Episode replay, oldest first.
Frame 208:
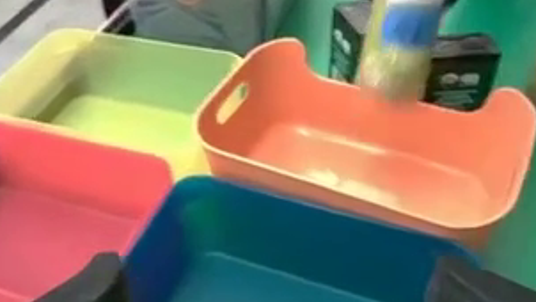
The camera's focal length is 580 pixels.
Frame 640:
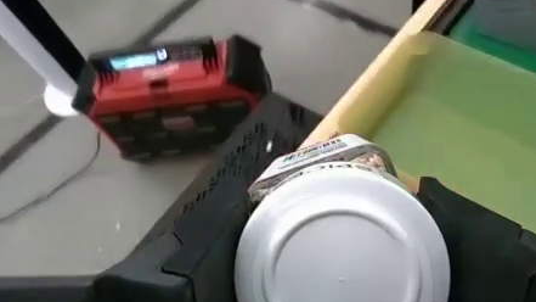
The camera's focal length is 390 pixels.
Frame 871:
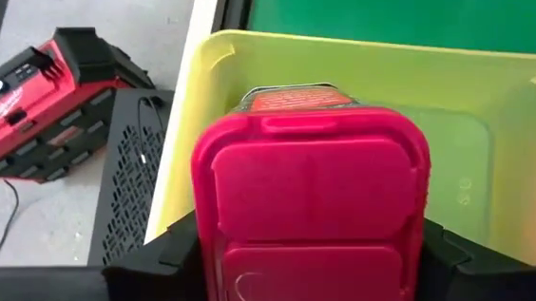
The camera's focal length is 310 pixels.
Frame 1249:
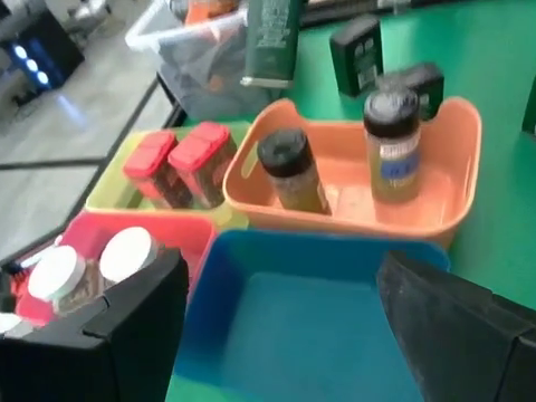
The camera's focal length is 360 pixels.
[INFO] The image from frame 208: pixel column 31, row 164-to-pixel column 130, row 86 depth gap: 98 mm
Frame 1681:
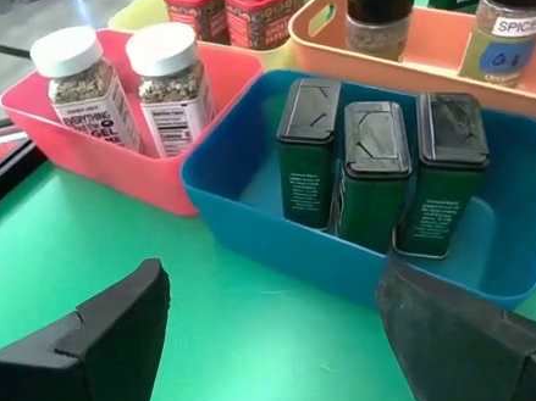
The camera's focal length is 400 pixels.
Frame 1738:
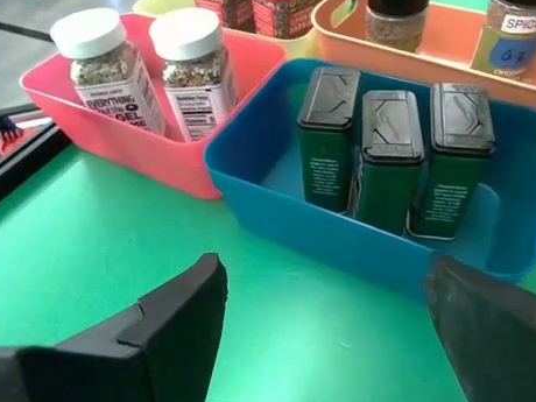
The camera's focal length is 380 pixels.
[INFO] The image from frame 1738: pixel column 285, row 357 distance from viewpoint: 220 mm
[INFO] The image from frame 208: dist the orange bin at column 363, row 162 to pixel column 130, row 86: 220 mm
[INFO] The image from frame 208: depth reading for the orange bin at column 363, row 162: 470 mm
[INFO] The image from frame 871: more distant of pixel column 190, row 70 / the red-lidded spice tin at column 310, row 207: pixel column 190, row 70
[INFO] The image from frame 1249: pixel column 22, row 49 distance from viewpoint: 2997 mm
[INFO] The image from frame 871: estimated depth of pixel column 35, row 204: 1201 mm
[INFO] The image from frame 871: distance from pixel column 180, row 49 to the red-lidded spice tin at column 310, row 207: 1267 mm
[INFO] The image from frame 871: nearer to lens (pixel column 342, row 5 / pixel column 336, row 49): pixel column 336, row 49
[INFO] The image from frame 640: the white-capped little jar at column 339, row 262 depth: 85 mm
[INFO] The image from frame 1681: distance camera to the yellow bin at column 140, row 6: 405 mm
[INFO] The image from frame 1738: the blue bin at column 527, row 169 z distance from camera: 230 mm
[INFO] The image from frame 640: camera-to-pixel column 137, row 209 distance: 1400 mm
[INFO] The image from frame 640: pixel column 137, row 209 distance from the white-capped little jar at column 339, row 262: 1405 mm
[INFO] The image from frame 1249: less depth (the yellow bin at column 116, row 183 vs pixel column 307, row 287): pixel column 307, row 287
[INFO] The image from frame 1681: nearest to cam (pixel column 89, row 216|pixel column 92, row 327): pixel column 92, row 327
